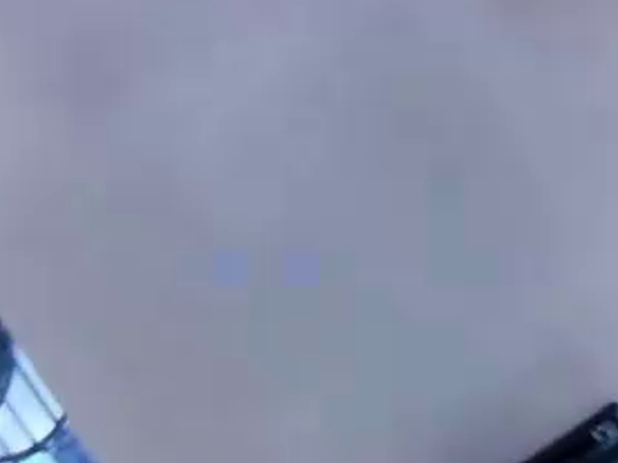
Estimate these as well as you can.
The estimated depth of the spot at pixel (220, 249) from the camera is 44.6 cm.
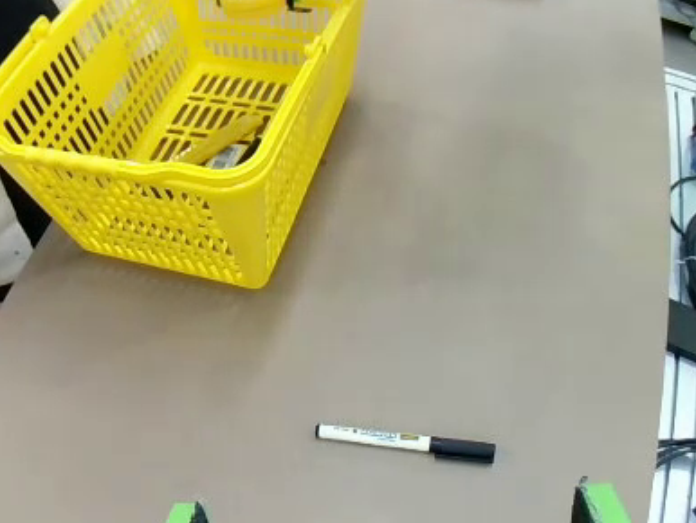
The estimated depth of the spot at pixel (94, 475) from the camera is 47.4 cm.
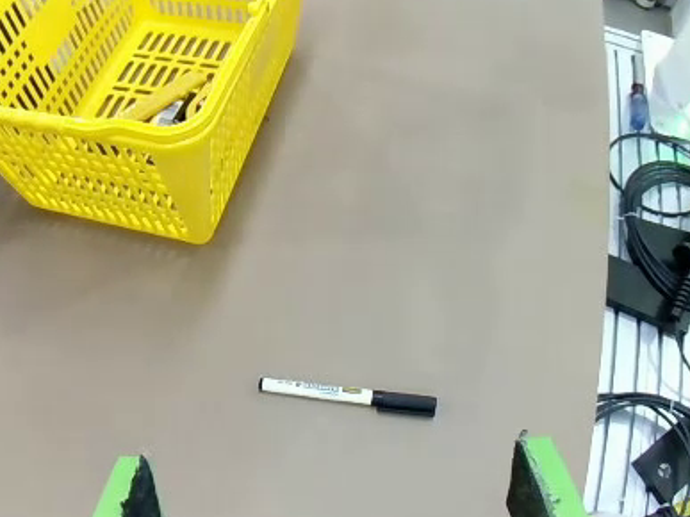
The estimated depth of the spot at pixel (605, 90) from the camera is 68.3 cm.
